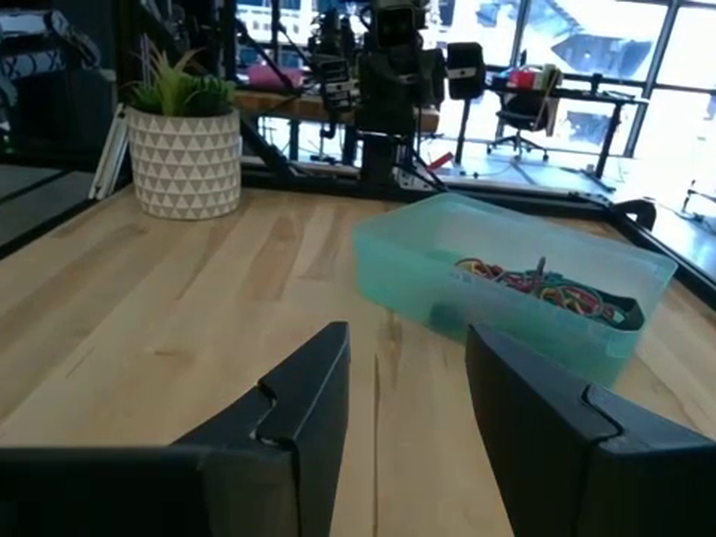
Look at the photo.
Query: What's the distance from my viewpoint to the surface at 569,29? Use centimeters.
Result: about 422.1 cm
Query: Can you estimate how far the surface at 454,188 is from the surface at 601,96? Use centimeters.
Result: about 393.6 cm
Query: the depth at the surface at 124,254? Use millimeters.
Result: about 507 mm
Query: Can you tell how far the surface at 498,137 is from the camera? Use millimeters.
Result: about 4458 mm
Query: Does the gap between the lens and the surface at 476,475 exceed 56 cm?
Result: no
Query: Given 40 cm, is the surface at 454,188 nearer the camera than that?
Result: no
